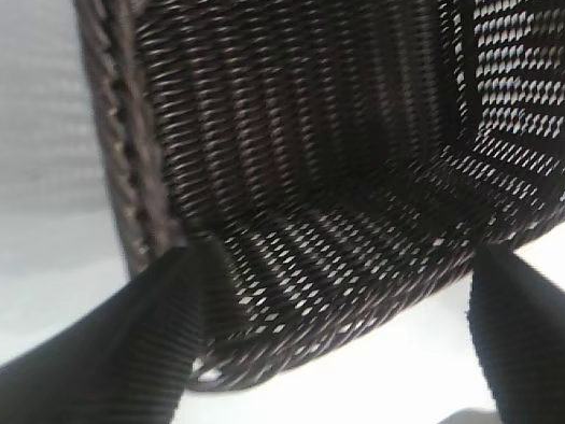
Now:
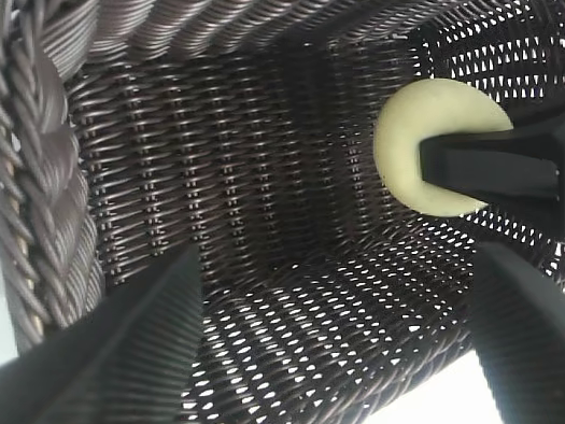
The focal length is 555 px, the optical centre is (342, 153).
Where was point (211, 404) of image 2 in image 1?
[264, 299]
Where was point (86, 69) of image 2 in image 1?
[148, 12]
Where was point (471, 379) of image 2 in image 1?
hidden
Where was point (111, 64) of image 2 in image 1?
[169, 7]
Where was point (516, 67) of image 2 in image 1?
[536, 2]
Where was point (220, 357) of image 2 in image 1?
[268, 265]
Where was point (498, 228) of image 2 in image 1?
[516, 161]
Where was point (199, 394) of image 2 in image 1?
[253, 293]
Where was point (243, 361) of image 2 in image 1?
[289, 268]
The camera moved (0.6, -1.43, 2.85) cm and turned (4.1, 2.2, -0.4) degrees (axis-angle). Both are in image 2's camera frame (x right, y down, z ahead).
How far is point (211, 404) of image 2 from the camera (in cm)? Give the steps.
In image 1: (264, 299)
Lens distortion: small
Corrected for the turn = (264, 299) rotated by (-4.1, -2.2, 0.4) degrees = (239, 343)
Disparity in y = 343 - 404 = -61 px
Pixels from centre = 343 - 153 = 190 px
Depth = (focal length · move down - pixels from centre · move ahead) / disparity = (555 · (-1.43) - 190 · 2.85) / (-61) = (-793.65 - 541.5) / (-61) = -1335.15 / (-61) = 21.9 cm
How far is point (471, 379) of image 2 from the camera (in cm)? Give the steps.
In image 1: hidden, so can't triangulate
Estimated depth ≈ 41.5 cm
